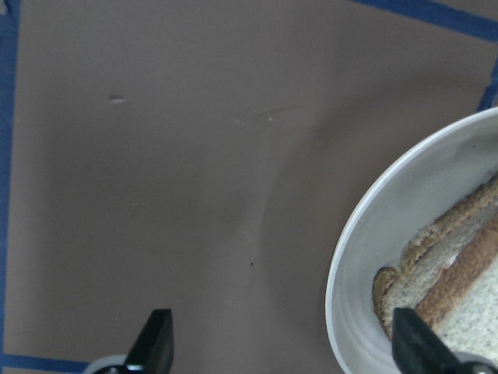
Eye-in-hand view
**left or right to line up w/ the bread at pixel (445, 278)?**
Right

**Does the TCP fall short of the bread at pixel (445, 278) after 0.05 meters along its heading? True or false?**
False

